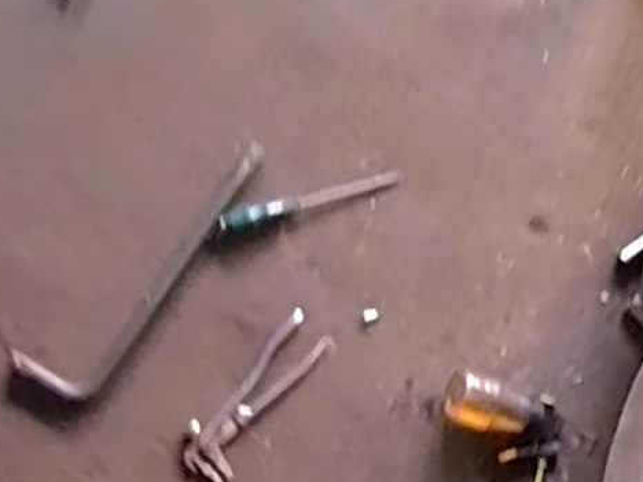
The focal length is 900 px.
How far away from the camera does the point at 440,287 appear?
1.247 m

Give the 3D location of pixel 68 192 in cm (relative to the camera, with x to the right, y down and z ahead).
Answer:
(-37.3, -7.2, 131.9)

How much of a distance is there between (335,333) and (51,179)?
0.480 meters

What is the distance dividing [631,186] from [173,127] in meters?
0.661

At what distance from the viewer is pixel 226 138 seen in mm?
1244

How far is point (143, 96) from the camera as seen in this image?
131.8cm

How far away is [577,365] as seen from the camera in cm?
125.3

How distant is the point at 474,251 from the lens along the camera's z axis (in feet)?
4.121

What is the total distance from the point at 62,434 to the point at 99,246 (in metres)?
0.262

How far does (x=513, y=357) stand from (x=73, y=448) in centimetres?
59.8

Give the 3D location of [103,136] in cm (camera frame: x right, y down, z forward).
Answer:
(-32.3, -15.5, 132.5)

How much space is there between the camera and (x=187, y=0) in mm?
1298

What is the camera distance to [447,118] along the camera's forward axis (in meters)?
1.289

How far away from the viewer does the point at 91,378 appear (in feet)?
3.954

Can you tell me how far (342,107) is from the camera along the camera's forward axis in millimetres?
1268

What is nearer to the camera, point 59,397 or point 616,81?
point 59,397

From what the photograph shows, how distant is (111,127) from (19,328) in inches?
12.65

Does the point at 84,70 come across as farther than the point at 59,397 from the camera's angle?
Yes

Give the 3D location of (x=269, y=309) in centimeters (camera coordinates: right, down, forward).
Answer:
(-6.9, 9.1, 121.4)

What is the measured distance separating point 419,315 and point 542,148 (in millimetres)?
301
